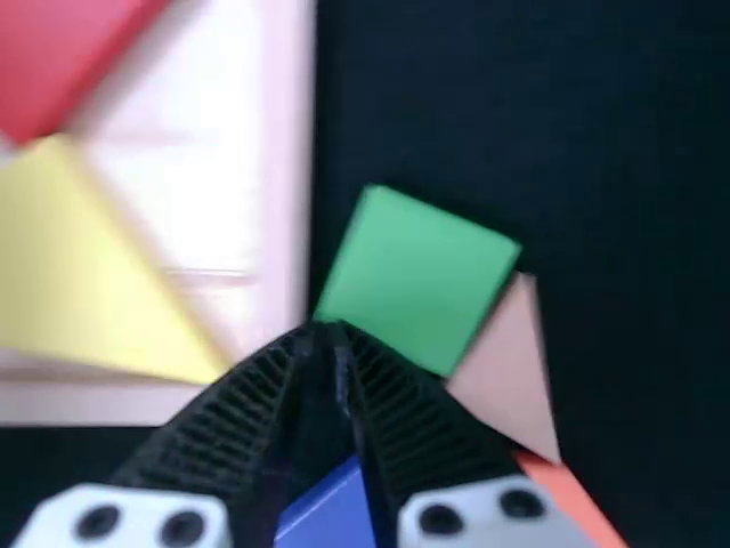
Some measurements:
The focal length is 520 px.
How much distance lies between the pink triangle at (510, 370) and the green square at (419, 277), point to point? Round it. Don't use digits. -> three centimetres
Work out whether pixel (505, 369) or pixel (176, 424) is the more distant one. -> pixel (505, 369)
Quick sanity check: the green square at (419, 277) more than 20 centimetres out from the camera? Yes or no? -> no
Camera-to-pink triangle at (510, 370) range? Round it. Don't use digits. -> thirteen centimetres
